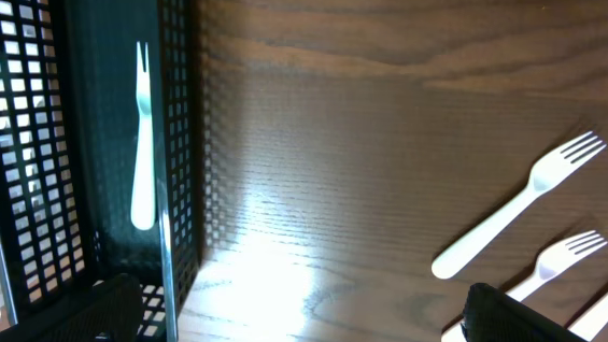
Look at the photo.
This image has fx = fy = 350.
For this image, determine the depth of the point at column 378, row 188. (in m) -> 0.295 m
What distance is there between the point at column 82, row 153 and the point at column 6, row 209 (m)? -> 0.077 m
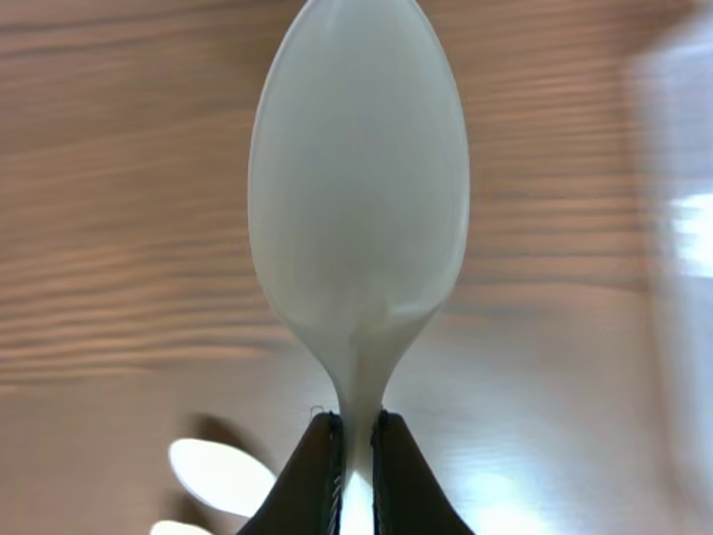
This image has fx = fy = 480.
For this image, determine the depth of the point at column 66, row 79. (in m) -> 0.279 m
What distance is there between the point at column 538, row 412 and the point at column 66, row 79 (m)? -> 0.345 m
